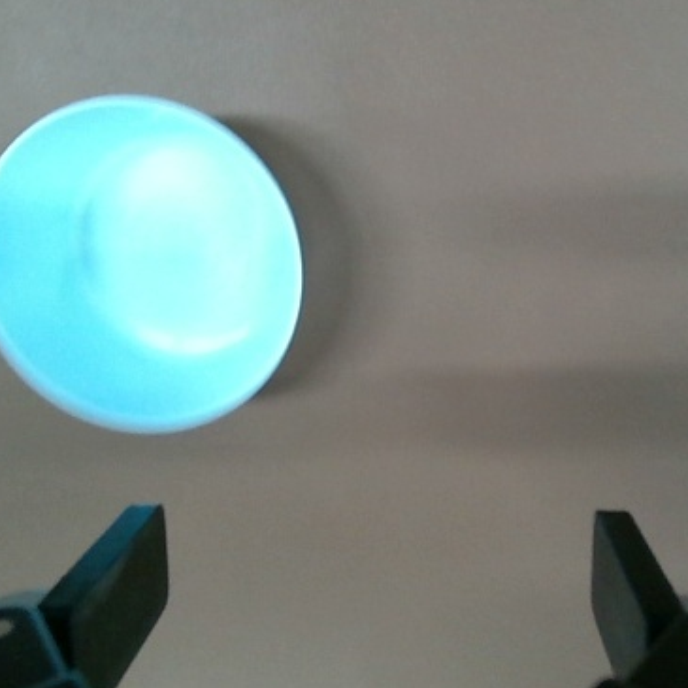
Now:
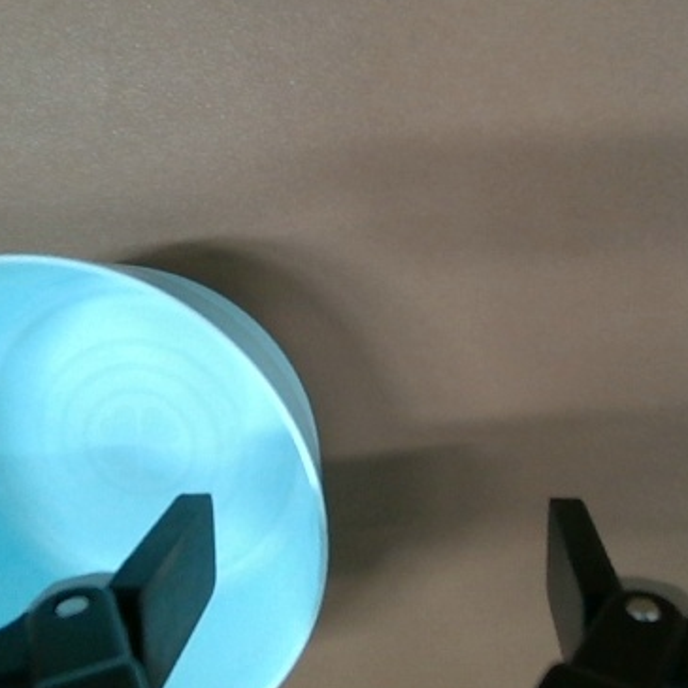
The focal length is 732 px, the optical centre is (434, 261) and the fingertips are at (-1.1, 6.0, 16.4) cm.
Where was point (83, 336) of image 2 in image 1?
[166, 168]
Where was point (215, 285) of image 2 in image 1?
[265, 156]
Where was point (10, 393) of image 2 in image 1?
[102, 203]
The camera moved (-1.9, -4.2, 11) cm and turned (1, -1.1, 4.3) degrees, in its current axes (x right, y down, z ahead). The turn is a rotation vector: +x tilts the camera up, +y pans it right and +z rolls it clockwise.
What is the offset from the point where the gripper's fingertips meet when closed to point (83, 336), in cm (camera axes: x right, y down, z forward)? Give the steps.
Match in image 1: (166, 168)
Lens distortion: small
Without the rotation = (166, 168) rotated by (-1, 1.1, -4.3) degrees = (177, 201)
Shift in y = 201 - 336 = -135 px
Pixels from centre = 201 - 261 = -60 px
Depth = (focal length * move down - pixels from centre * move ahead) / shift = (732 * (-4.2) - (-60) * 11) / (-135) = (-3074.4 - (-660)) / (-135) = -2414.4 / (-135) = 17.9 cm
Right of the camera = (x - centre x) * depth / focal length = (83 - 434) * 17.9 / 732 = -8.6 cm
Down from the camera = (y - centre y) * depth / focal length = (336 - 261) * 17.9 / 732 = 1.8 cm
From the fingertips = (right, down, depth) - fingertips = (-8.6, 1.8, 17.9) - (-1.1, 6.0, 16.4) = (-7.5, -4.2, 1.5) cm
Between the fingers? no
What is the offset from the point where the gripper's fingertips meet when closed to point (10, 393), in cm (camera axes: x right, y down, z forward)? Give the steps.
Match in image 1: (102, 203)
Lens distortion: small
Without the rotation = (102, 203) rotated by (-1, 1.1, -4.3) degrees = (116, 241)
Shift in y = 241 - 393 = -152 px
Pixels from centre = 241 - 261 = -20 px
Depth = (focal length * move down - pixels from centre * move ahead) / shift = (732 * (-4.2) - (-20) * 11) / (-152) = (-3074.4 - (-220)) / (-152) = -2854.4 / (-152) = 18.8 cm
Right of the camera = (x - centre x) * depth / focal length = (10 - 434) * 18.8 / 732 = -10.9 cm
Down from the camera = (y - centre y) * depth / focal length = (393 - 261) * 18.8 / 732 = 3.4 cm
From the fingertips = (right, down, depth) - fingertips = (-10.9, 3.4, 18.8) - (-1.1, 6.0, 16.4) = (-9.8, -2.6, 2.4) cm
Between the fingers? no
